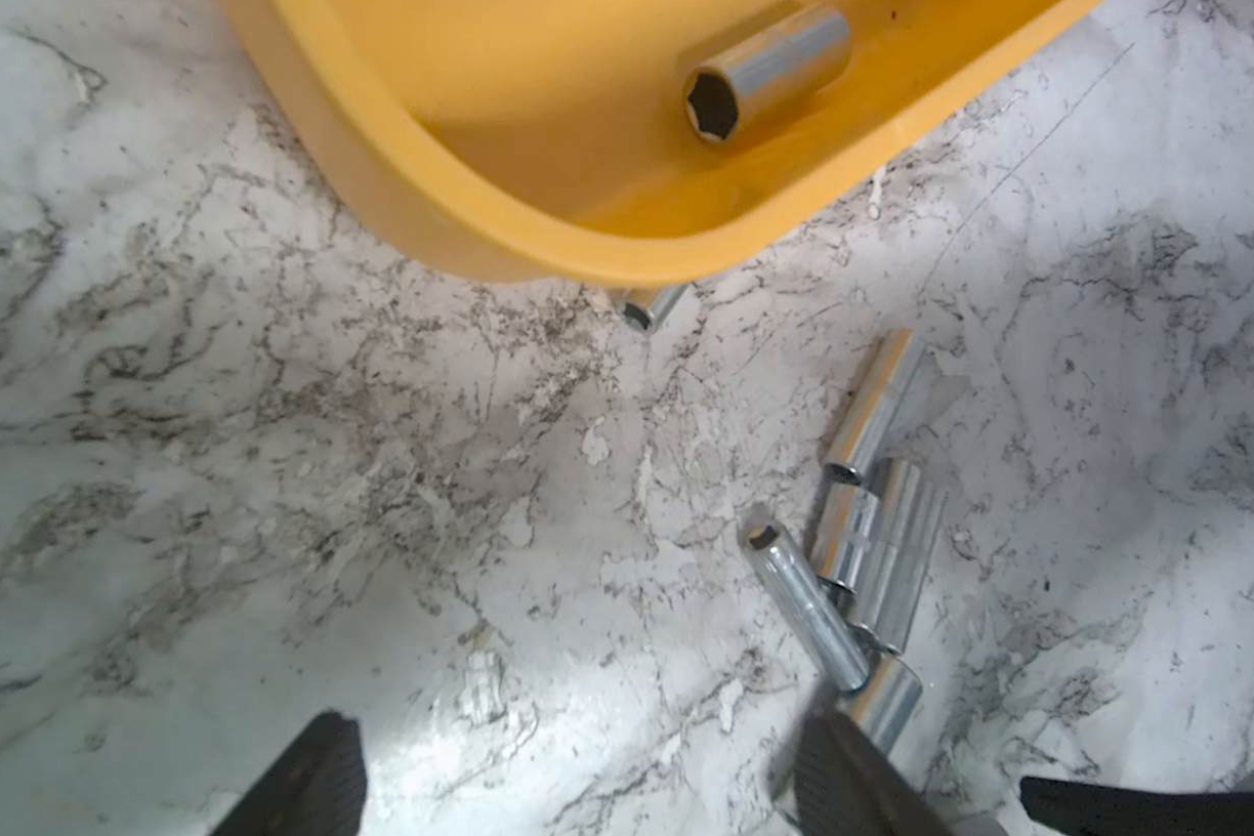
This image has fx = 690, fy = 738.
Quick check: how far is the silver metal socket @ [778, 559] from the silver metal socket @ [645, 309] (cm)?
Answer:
~6.7 cm
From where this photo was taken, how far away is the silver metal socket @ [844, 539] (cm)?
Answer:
~17.7 cm
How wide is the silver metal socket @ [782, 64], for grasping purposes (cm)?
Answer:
~1.7 cm
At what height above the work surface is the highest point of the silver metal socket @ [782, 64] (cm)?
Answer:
~2.0 cm
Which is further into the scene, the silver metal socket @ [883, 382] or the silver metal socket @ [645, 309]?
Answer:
the silver metal socket @ [883, 382]
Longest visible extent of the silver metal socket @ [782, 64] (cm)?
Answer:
~4.8 cm
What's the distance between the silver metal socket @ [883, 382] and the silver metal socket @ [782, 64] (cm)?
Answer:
~8.5 cm
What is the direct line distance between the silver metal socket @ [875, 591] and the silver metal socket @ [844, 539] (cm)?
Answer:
~1.6 cm
